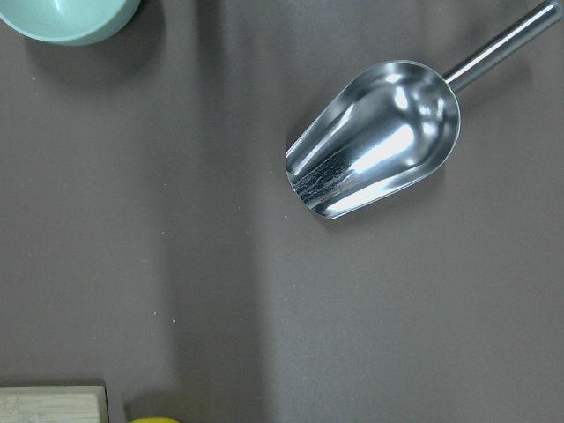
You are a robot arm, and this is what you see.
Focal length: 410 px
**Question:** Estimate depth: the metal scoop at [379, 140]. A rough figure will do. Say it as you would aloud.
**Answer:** Three hundred forty-two millimetres

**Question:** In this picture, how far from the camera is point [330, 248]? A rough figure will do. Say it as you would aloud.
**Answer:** Three hundred seventy-three millimetres

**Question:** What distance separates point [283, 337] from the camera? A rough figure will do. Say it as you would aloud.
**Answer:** Three hundred seventy-nine millimetres

